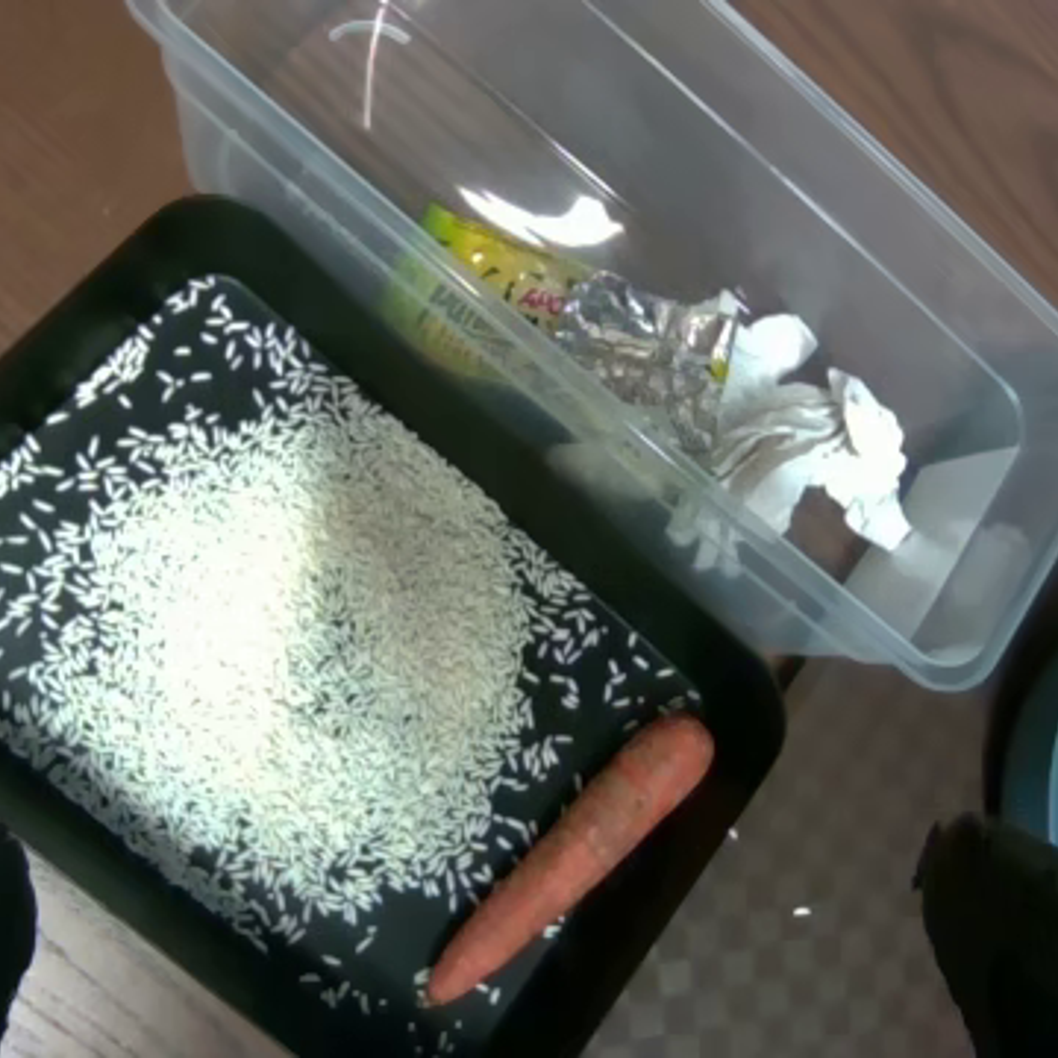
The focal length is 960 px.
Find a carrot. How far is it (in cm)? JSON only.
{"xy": [650, 777], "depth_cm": 32.3}
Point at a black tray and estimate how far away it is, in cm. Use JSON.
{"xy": [207, 236], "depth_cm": 32.1}
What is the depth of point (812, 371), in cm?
38.4
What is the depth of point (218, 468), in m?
0.327
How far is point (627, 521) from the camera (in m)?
0.326
